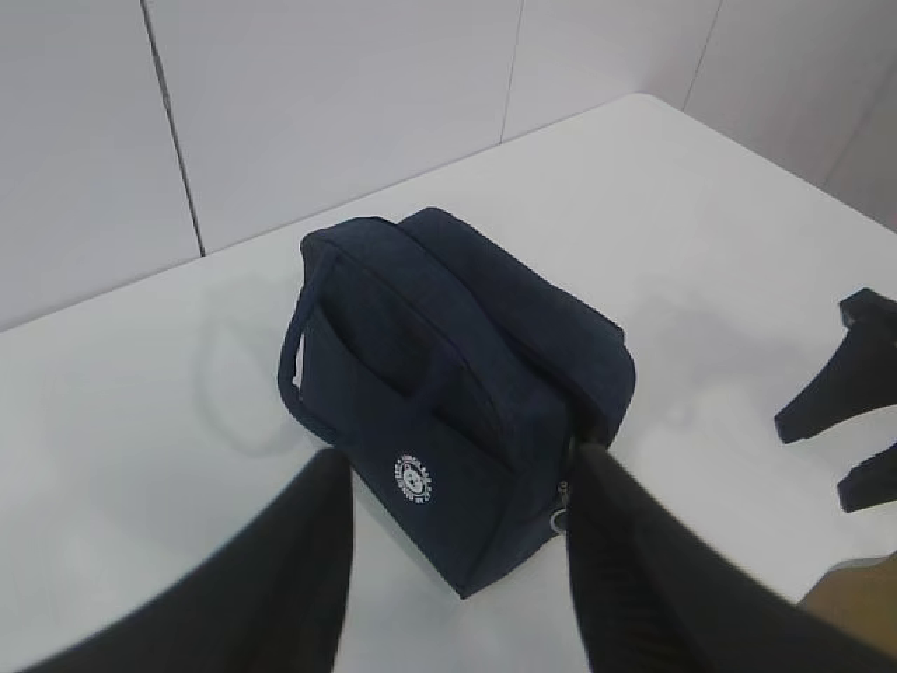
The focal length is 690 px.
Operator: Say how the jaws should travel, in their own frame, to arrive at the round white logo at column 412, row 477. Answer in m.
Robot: 0.027 m to the left, then 0.182 m down, then 0.271 m forward
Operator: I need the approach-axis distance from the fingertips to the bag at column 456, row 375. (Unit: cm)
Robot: 24.4 cm
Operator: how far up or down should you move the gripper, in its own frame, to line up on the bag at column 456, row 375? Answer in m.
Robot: 0.096 m down
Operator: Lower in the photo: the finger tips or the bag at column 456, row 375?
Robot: the finger tips
